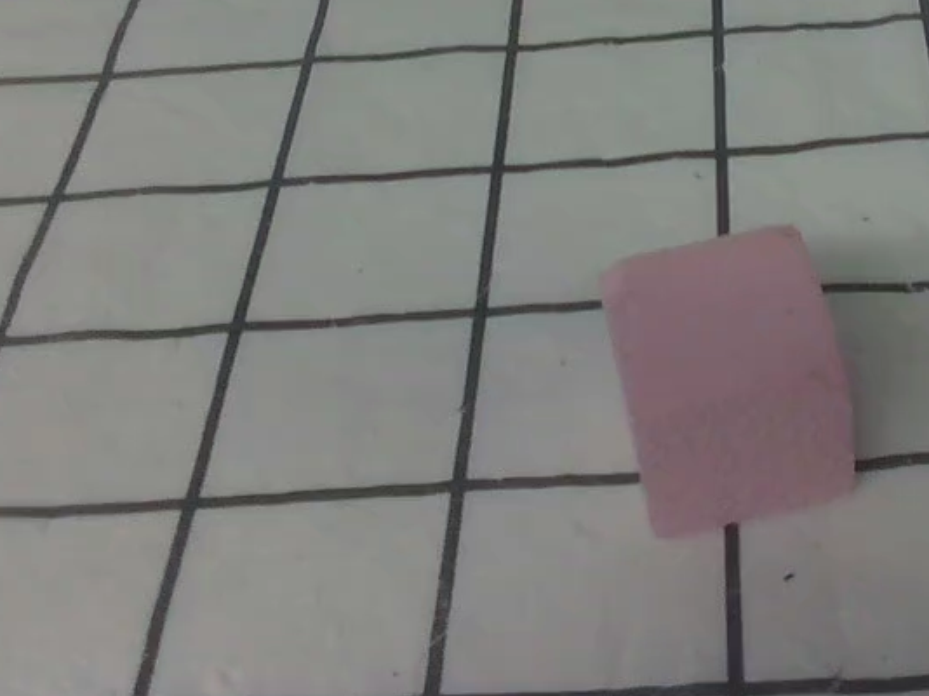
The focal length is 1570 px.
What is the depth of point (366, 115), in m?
0.353
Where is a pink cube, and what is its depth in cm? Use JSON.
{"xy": [728, 376], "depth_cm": 24.5}
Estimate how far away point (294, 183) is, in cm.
33.9
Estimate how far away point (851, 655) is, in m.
0.245
